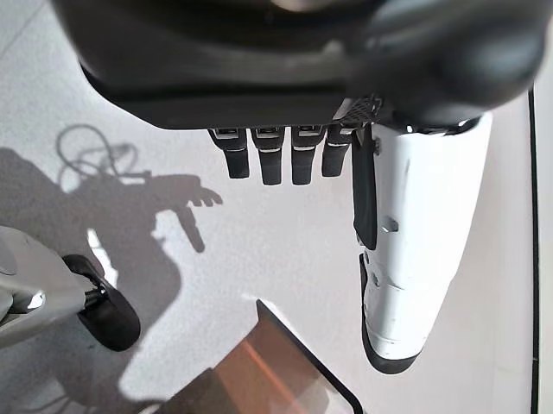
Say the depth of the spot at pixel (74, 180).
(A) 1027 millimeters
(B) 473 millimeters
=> B
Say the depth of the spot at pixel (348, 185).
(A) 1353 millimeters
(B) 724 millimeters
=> B
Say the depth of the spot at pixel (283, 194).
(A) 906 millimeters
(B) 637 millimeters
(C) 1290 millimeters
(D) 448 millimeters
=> B
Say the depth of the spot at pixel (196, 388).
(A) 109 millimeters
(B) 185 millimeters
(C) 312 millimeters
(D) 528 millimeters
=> D
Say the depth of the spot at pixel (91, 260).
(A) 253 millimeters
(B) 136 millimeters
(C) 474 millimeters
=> C
